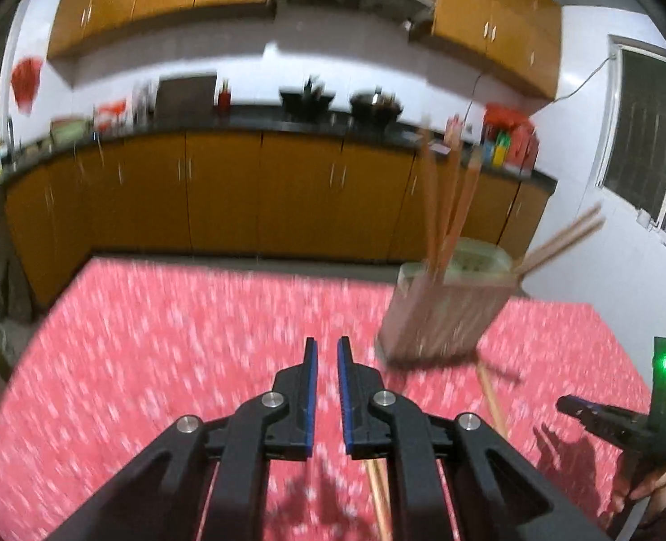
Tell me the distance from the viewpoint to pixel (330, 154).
About 1248 mm.
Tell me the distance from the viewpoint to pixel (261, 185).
About 1290 mm.
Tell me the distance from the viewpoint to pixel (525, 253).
About 1775 mm.
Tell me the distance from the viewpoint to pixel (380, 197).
About 1411 mm.
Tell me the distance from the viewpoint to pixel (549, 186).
About 1475 mm.
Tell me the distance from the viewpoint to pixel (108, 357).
About 236 mm.
